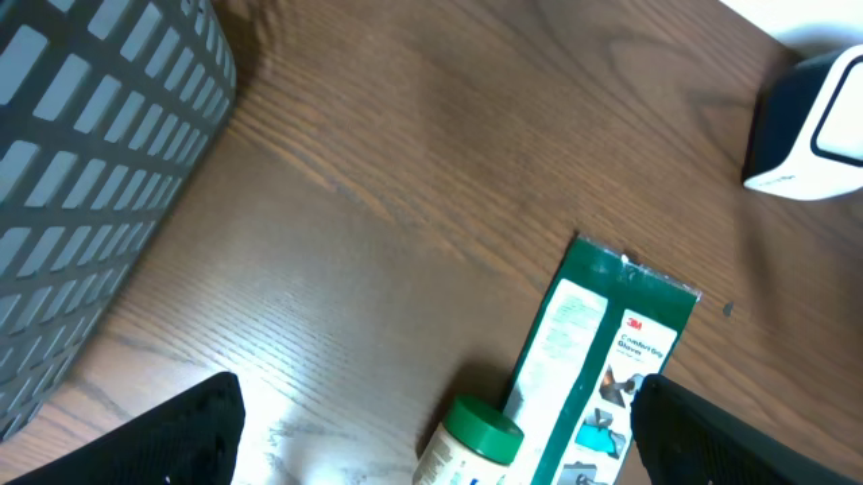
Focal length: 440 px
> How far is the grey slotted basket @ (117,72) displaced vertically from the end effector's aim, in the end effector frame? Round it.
up by 2 in
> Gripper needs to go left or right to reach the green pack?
right
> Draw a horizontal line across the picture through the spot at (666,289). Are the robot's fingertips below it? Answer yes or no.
yes
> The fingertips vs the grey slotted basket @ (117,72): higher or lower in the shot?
lower
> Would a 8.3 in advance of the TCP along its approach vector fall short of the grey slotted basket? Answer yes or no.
no
